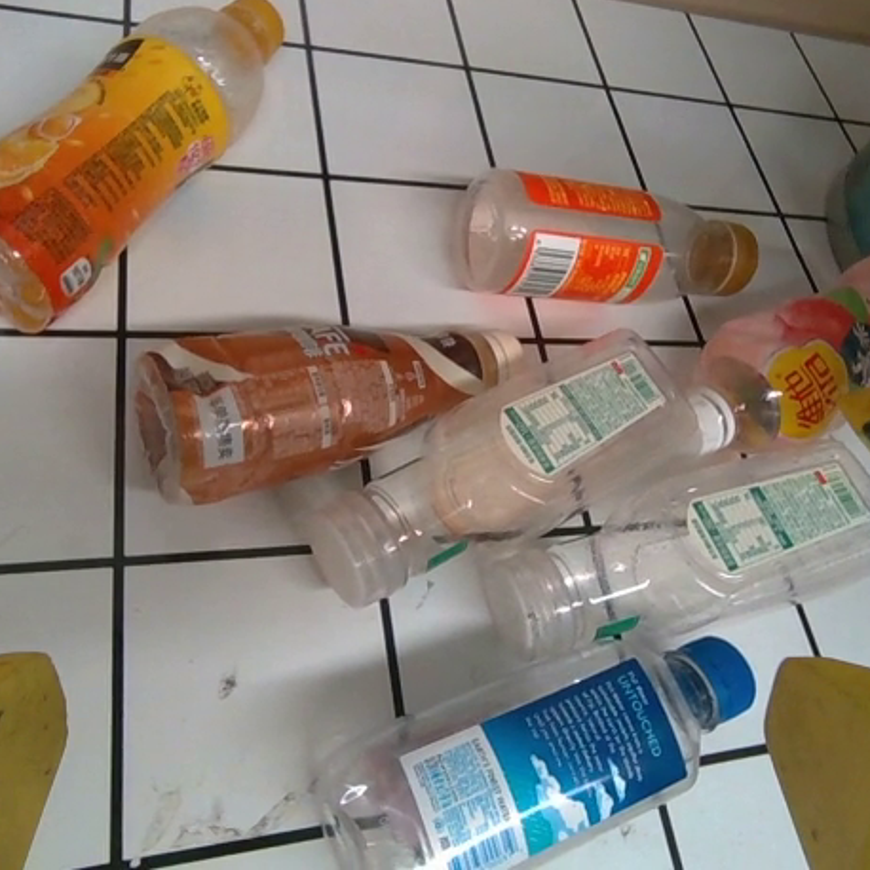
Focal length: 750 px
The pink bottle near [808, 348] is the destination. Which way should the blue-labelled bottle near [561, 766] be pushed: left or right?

right

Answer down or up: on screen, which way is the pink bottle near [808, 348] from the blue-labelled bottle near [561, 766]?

up

